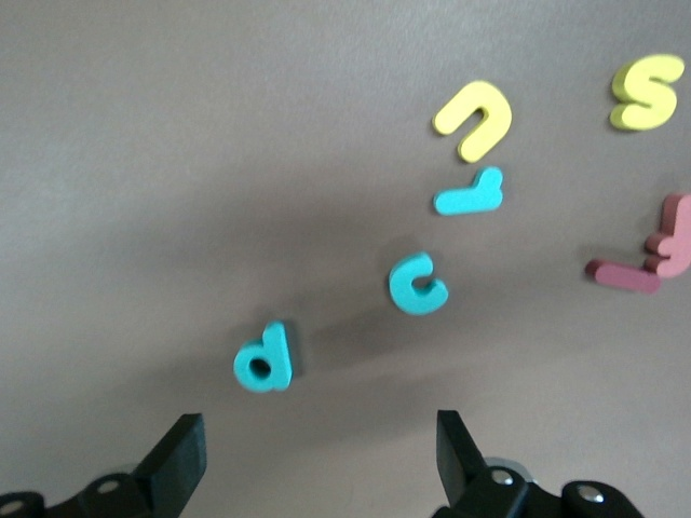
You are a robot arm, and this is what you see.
Of the two, the spot at pixel x=607, y=200 and the spot at pixel x=44, y=336, which one is farther back?
the spot at pixel x=44, y=336
Checking: how far is the spot at pixel x=116, y=372 from my camera right now?
200 mm
Give me the range from the camera to the spot at pixel x=176, y=268.
182 mm
the spot at pixel x=522, y=290 or the spot at pixel x=251, y=78 nearer to camera
the spot at pixel x=251, y=78
quick q: the spot at pixel x=574, y=28 under 340 mm from the cam?
yes
Please determine how far apart the spot at pixel x=251, y=78 and the spot at pixel x=574, y=28 are.
119 mm
